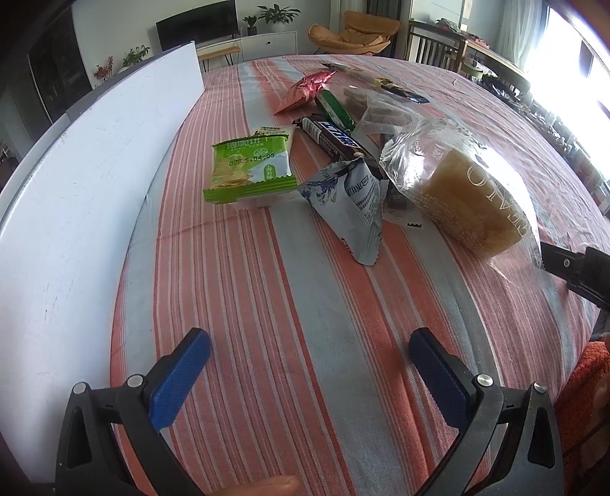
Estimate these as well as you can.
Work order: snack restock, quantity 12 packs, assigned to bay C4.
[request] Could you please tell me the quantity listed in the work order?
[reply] 12 packs
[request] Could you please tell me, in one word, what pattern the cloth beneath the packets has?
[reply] Striped
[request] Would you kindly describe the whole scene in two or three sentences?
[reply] Several wrapped snacks and a clear bag holding a light brown, bread-like item lie on a cloth-covered surface. Two gripper jaws with blue pads reach in from the bottom of the view. Behind them is a room with a television, potted plants and a tan armchair.
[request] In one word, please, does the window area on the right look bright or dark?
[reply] Bright
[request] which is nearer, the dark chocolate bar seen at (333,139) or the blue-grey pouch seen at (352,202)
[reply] the blue-grey pouch
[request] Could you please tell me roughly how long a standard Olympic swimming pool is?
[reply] An Olympic swimming pool is 50 metres long.
